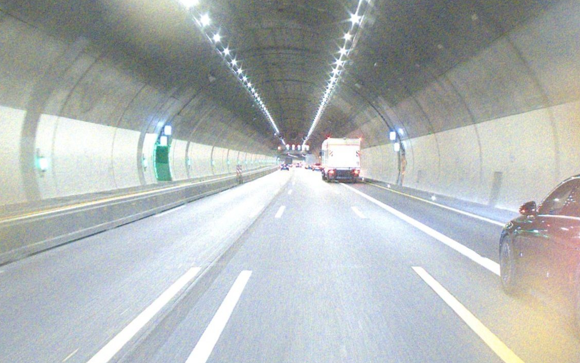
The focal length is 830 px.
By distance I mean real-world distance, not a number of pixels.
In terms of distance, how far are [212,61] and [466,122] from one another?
1977 centimetres

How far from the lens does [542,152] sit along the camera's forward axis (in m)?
24.1

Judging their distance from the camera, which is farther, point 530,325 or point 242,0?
point 242,0

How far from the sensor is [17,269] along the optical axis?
37.5 feet

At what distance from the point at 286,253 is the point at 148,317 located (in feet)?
19.9

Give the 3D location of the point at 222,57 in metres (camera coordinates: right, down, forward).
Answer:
(-3.96, -6.88, 48.42)

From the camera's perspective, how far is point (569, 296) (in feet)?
26.0

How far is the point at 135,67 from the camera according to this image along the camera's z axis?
126ft

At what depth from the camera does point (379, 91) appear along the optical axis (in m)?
50.6

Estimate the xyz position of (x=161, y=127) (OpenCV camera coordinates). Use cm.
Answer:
(-841, -335, 5462)

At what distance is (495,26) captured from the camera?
2266 centimetres

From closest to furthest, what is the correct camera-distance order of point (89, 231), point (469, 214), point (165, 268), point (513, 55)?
point (165, 268)
point (89, 231)
point (513, 55)
point (469, 214)

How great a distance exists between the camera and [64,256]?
13149mm

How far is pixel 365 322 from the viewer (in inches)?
313

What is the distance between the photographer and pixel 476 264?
1297cm

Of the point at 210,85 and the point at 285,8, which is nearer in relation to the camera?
the point at 285,8

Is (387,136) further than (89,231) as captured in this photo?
Yes

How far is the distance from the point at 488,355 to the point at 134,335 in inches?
117

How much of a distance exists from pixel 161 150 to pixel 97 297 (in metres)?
51.6

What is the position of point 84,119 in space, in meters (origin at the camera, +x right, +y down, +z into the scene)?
(-8.90, -2.57, 36.29)

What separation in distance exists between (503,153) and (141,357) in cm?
2422

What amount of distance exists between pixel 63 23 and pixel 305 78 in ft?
131

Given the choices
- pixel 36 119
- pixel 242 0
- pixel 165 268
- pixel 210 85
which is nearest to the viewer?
pixel 165 268
